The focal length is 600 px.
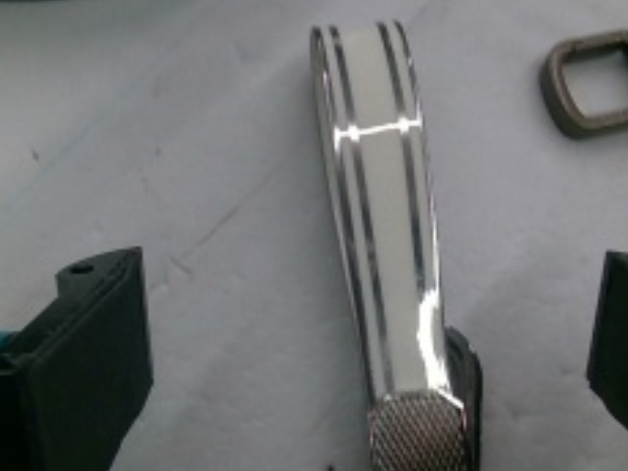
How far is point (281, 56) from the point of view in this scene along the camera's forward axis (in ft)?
0.430

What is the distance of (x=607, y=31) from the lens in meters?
0.136

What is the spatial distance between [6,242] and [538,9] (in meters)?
0.126

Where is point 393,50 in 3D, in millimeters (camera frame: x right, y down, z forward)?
(15, -34, 111)

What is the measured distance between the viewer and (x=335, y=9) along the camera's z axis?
135 millimetres

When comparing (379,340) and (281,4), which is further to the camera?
(281,4)

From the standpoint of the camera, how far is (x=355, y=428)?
109mm

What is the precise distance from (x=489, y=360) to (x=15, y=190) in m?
0.100

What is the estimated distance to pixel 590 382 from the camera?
0.354ft

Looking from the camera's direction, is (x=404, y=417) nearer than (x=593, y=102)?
Yes

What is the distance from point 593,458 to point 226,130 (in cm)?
9.6

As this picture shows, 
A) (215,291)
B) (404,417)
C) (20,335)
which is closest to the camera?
(20,335)

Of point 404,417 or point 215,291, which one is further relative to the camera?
point 215,291

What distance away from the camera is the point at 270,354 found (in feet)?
0.369

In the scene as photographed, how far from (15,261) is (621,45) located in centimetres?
13.3

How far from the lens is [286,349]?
0.113 metres

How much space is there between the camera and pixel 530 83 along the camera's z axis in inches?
5.17

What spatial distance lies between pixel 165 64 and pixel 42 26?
0.029 m

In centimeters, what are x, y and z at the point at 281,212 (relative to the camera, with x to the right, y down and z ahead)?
(-0.7, -0.5, 12.1)

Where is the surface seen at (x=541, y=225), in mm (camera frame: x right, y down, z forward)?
(46, -2, 122)

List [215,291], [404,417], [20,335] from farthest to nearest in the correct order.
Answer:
[215,291]
[404,417]
[20,335]

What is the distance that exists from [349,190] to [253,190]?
0.086 feet

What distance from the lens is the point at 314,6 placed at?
135 millimetres
